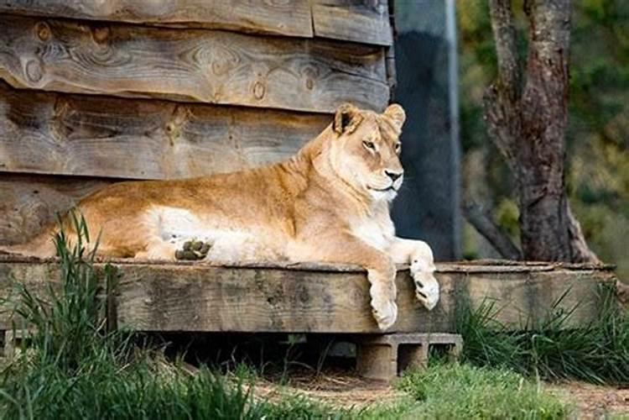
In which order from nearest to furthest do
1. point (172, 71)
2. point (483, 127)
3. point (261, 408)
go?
point (261, 408) < point (172, 71) < point (483, 127)

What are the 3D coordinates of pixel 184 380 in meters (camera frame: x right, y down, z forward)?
(-0.41, 0.54, 9.52)

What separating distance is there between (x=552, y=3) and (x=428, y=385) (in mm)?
6193

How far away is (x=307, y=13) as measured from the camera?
14.8 meters

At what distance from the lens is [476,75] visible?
29.3 meters

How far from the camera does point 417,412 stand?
9.86 meters

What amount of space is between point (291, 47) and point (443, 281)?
213cm

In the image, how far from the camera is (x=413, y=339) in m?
12.7

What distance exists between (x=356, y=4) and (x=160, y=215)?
2.44 m

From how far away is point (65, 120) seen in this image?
1390 centimetres

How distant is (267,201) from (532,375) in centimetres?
145

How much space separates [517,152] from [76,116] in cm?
425

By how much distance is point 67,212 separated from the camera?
13.3 m

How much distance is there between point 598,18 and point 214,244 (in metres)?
16.7

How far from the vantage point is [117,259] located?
1181 cm

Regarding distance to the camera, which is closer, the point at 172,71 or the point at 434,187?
the point at 172,71

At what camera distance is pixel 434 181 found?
17.2m

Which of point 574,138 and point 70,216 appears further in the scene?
point 574,138

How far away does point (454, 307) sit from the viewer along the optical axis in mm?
13187

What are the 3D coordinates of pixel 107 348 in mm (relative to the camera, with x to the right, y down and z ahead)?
(-729, 487, 10617)

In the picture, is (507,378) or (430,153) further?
(430,153)

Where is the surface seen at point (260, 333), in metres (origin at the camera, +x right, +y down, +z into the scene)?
(-0.22, 0.51, 12.41)

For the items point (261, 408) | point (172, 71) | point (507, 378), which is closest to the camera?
point (261, 408)
